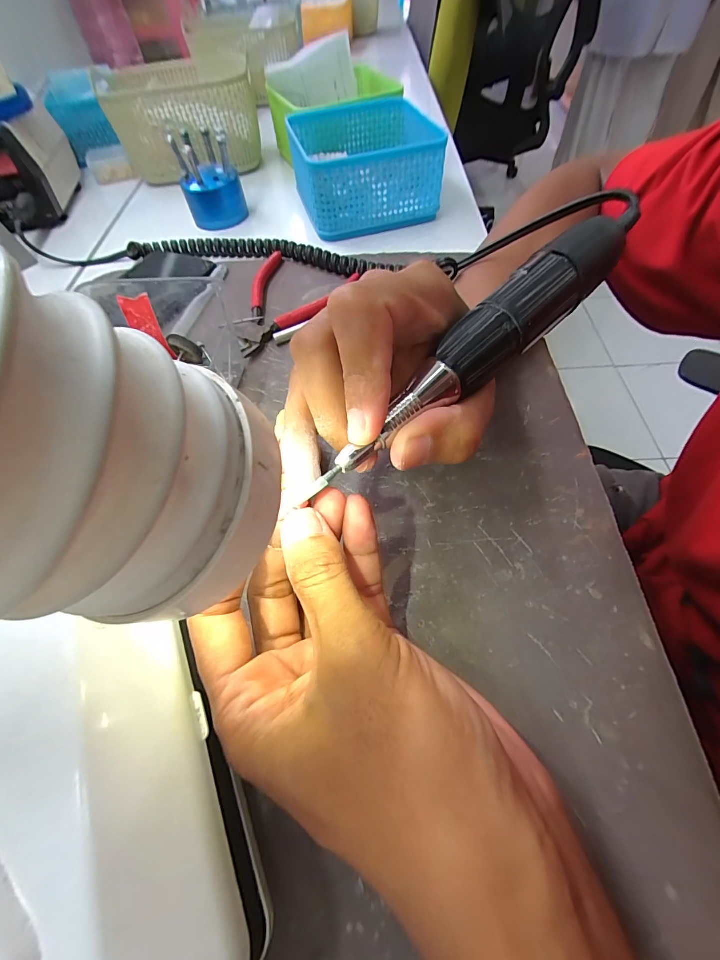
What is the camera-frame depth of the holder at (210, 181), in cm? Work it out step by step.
Edge pixels: (186, 130), (215, 231)
Real size parallel to the image plane ~ 10.7 cm
Size in pixels = sqrt((215 - 186)**2 + (231 - 130)**2) = 105 px
Focal length ~ 380 px
Distance from the camera = focal length * real size / size in pixels = 380 * 10.7 / 105 = 38.7 cm
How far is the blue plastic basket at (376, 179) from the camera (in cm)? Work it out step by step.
Edge pixels: (292, 164), (444, 164)
Real size parallel to the image plane ~ 15.6 cm
Size in pixels = 444 - 292 = 152 px
Distance from the camera = focal length * real size / size in pixels = 380 * 15.6 / 152 = 39.0 cm
